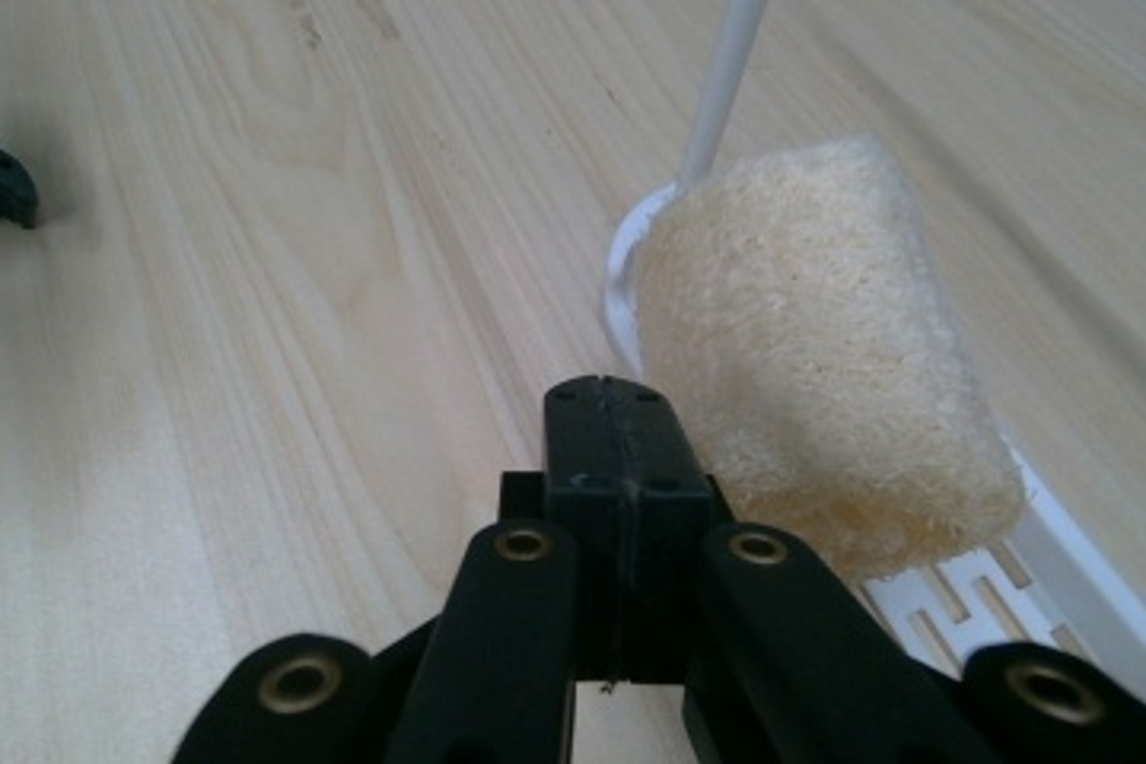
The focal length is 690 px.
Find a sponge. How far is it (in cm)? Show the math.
Pixel: (816, 361)
Opposite edges: (732, 165), (887, 570)
Size in pixels = sqrt((887 - 732)^2 + (570 - 165)^2) = 434 px
Real size: about 8.0 cm
Distance = focal length * real size / size in pixels = 690 * 8.0 / 434 = 12.7 cm
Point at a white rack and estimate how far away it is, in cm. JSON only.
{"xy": [1115, 612], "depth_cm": 14.7}
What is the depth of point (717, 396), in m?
0.128
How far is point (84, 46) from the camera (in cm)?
24.2
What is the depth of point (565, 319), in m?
0.192
